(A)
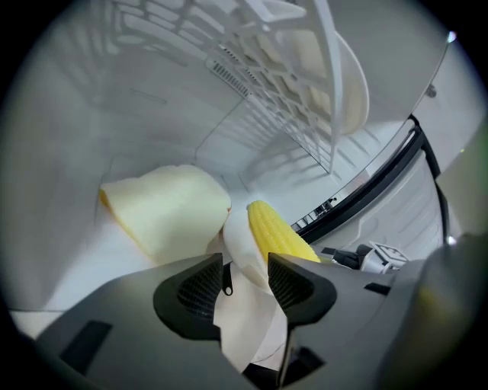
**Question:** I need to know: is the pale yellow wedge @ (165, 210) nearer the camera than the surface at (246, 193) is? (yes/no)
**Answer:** yes

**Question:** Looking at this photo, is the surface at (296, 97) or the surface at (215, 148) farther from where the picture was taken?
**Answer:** surface at (215, 148)

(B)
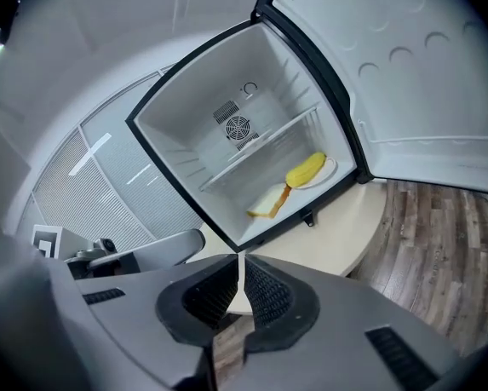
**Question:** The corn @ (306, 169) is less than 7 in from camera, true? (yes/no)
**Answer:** no

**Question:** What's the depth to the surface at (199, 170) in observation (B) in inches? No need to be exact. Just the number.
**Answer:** 15

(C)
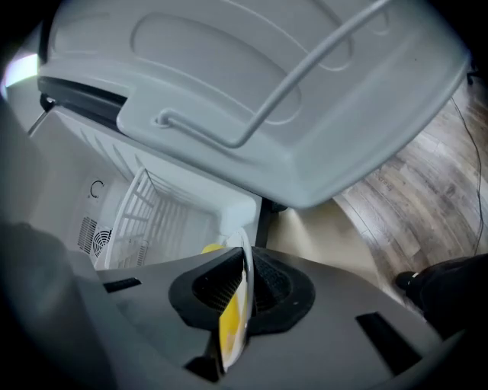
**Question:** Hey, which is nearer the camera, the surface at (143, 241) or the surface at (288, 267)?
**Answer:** surface at (288, 267)

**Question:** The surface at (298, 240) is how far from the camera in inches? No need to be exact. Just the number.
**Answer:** 6

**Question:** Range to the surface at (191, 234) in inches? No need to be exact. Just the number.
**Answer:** 11

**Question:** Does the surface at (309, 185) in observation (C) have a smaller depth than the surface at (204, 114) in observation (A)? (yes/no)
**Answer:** yes

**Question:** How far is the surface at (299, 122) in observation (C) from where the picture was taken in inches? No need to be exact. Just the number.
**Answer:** 3

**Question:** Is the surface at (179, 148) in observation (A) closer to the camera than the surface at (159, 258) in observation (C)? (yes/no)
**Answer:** yes

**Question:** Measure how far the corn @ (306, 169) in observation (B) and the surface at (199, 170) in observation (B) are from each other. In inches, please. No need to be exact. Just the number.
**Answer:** 12

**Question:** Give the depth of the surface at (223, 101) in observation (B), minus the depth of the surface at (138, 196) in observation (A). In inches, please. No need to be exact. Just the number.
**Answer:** 12

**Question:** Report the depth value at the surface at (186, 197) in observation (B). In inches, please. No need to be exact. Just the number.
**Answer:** 11

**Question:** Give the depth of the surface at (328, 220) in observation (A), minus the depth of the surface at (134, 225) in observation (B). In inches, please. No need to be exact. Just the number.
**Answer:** -31

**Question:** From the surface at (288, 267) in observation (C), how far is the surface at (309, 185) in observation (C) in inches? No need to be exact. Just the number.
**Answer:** 2

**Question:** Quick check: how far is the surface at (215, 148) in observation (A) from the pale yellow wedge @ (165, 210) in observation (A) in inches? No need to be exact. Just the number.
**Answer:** 7

